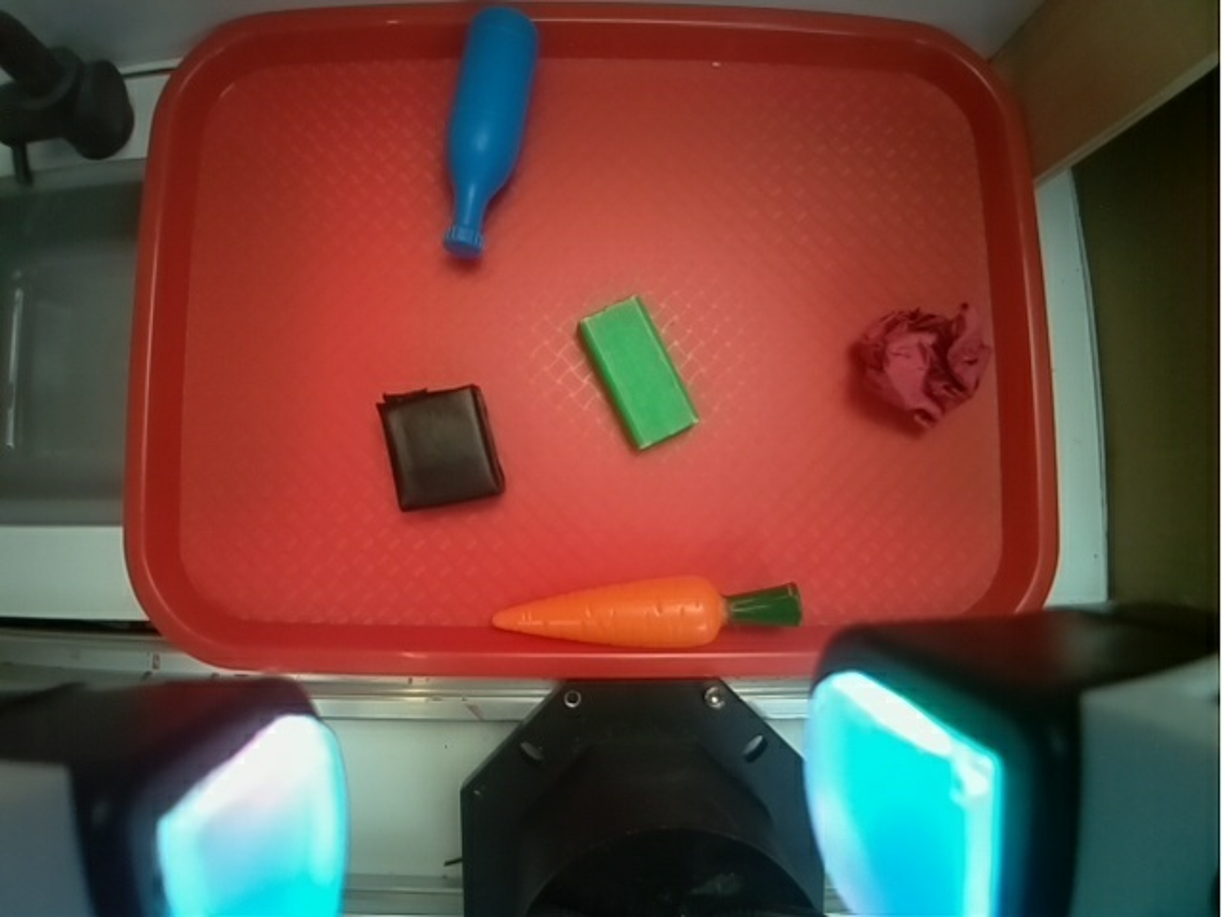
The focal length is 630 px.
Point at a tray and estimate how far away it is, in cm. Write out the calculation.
Pixel: (573, 75)
Endpoints: (132, 341), (1045, 341)
Size in pixels = 1045 - 132 = 913 px
Physical size ~ 41.2 cm
Depth = focal length * physical size / size in pixels = 630 * 41.2 / 913 = 28.4 cm
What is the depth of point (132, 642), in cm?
27.0
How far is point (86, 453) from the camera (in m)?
0.276
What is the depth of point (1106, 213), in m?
0.291
